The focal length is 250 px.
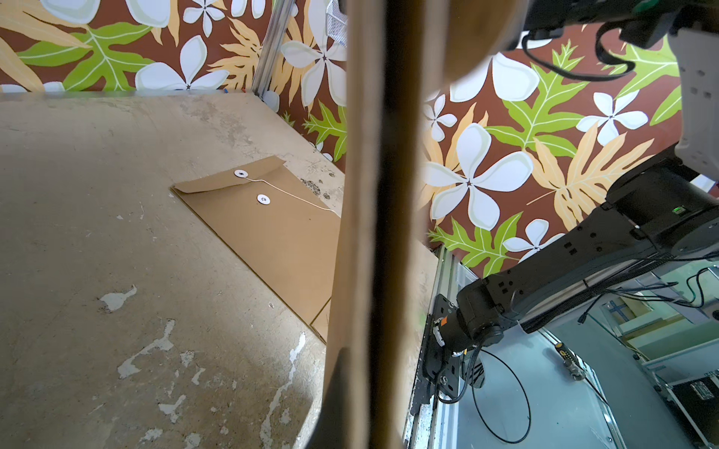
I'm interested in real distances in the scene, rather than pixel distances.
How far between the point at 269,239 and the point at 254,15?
0.560 m

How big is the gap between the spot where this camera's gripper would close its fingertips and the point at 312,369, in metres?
0.288

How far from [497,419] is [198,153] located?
0.718 metres

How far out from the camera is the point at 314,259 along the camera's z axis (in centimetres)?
45.9

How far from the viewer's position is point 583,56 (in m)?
0.485

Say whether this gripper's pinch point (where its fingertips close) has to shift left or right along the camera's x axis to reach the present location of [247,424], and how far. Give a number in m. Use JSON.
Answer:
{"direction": "left", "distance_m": 0.118}

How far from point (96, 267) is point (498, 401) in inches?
26.09

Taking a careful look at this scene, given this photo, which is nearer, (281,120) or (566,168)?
(566,168)

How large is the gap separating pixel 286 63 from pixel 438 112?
46.9 cm

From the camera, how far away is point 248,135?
0.594m

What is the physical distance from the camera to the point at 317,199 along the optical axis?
22.70 inches

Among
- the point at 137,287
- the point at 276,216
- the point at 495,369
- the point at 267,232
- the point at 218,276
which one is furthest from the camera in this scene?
the point at 495,369

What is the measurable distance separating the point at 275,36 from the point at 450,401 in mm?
907

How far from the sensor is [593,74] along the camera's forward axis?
0.488m

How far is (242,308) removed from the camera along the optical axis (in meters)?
0.341

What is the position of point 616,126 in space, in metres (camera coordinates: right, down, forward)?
(0.520, -0.177, 0.504)

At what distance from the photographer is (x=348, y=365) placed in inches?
2.90

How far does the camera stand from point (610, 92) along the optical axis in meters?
0.489

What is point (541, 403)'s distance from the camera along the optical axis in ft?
1.798

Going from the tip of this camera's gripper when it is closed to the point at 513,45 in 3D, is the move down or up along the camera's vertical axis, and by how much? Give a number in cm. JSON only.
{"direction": "up", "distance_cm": 15.6}

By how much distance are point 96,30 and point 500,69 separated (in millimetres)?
748

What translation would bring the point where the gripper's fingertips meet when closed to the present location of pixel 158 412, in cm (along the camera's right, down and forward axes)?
(-19.1, 12.2, 14.6)

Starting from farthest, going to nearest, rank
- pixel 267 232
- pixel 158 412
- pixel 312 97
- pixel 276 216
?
pixel 312 97 > pixel 276 216 > pixel 267 232 > pixel 158 412

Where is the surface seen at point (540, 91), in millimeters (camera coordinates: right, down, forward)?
(386, -255, 529)

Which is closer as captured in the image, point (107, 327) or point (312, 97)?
point (107, 327)

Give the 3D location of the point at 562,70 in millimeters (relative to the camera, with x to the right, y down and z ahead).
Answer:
(401, -275, 491)

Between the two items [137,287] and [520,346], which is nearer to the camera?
[137,287]
